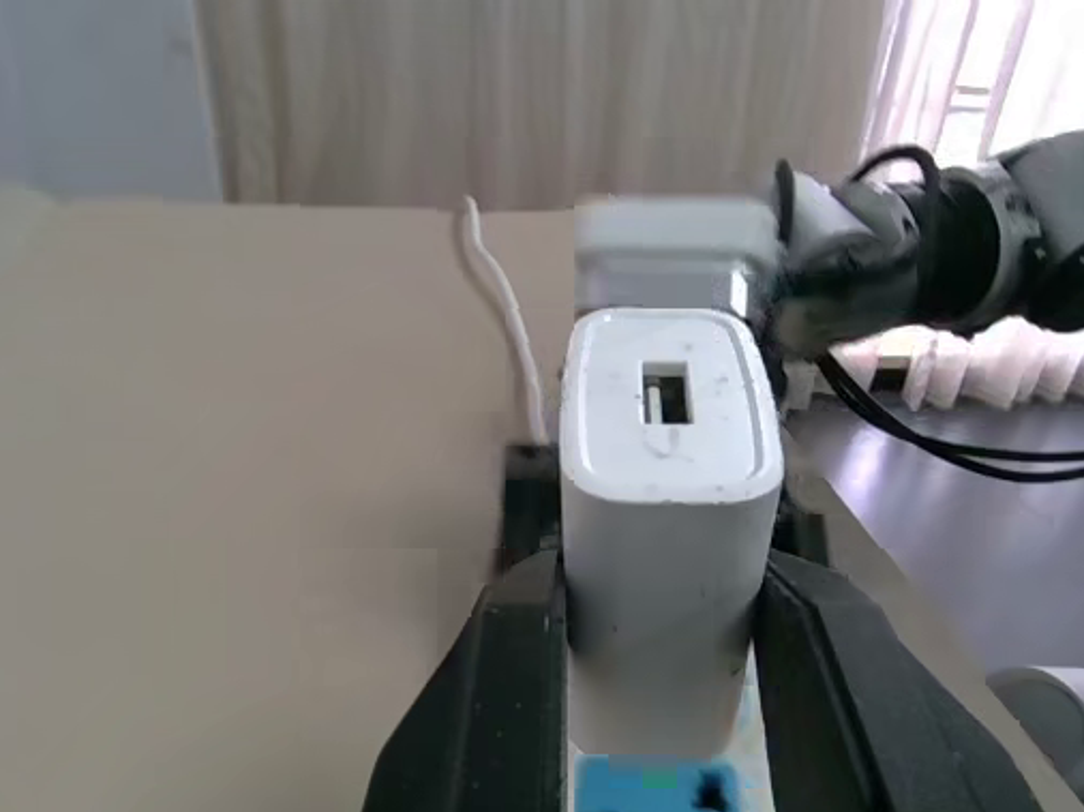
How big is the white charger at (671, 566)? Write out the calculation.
True size ≈ 5.6 cm
Edge pixels: (671, 311), (671, 755)
Apparent size = 755 − 311 = 444 px
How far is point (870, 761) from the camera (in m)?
0.064
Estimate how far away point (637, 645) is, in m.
0.095
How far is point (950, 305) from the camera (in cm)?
30.9
